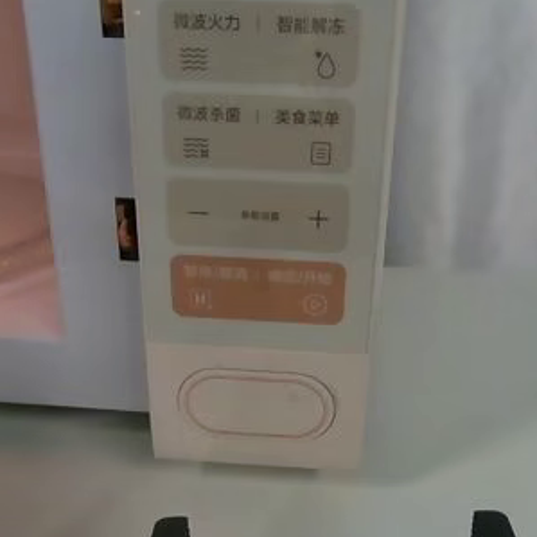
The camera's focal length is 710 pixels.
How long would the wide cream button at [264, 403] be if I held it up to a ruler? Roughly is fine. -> Approx. 6 cm
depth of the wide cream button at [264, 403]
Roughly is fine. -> Approx. 26 cm
